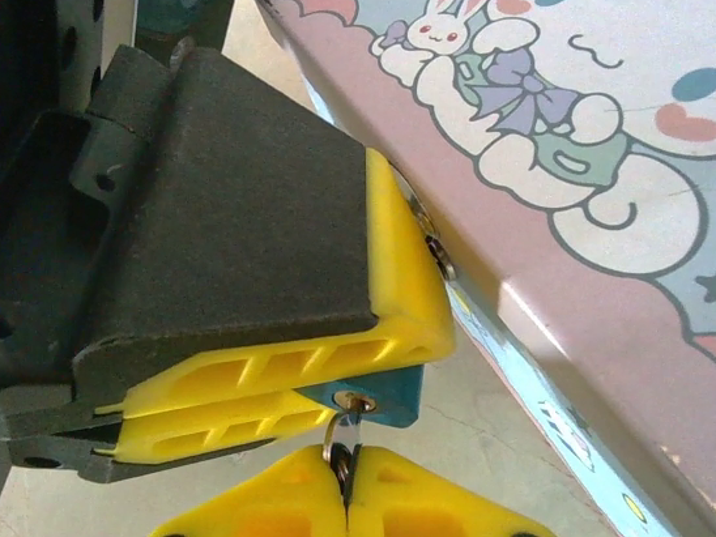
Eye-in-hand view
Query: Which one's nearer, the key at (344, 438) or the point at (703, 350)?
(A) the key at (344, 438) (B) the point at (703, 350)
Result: (B) the point at (703, 350)
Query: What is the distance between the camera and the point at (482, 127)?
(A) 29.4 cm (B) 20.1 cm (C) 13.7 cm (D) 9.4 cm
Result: (D) 9.4 cm
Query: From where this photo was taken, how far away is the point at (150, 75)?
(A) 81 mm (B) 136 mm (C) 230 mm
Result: (A) 81 mm
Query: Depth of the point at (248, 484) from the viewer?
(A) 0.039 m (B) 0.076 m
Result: (B) 0.076 m
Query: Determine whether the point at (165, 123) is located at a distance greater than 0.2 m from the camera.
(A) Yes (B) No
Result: (B) No
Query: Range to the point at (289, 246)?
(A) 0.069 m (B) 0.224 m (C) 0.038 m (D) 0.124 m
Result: (A) 0.069 m
